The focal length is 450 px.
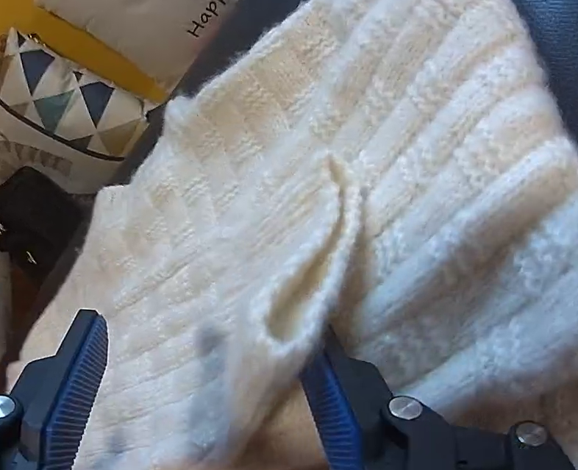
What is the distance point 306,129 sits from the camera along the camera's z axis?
0.554ft

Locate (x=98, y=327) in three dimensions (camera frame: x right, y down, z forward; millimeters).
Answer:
(-50, 26, 112)

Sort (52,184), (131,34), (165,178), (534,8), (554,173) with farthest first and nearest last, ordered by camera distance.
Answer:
(52,184)
(131,34)
(165,178)
(534,8)
(554,173)

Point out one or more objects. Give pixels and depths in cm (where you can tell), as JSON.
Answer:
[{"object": "triangle-pattern cushion", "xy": [62, 104], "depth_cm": 70.3}, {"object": "sweater", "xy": [283, 273]}]

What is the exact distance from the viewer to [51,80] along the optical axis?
0.681 metres

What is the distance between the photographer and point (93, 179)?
2.717 feet

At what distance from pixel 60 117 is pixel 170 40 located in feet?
0.833

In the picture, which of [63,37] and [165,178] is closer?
[165,178]

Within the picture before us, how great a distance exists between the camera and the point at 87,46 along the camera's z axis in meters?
0.709

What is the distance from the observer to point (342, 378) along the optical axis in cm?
9.6

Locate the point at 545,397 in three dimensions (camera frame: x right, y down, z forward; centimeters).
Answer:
(6.5, 4.0, 9.4)

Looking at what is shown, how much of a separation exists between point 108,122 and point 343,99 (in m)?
0.701

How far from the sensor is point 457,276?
0.105 m

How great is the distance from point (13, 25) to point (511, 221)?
2.922 ft

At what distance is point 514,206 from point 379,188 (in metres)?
0.044

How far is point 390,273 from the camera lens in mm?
118

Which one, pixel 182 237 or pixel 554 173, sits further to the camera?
pixel 182 237

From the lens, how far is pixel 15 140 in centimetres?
73.4
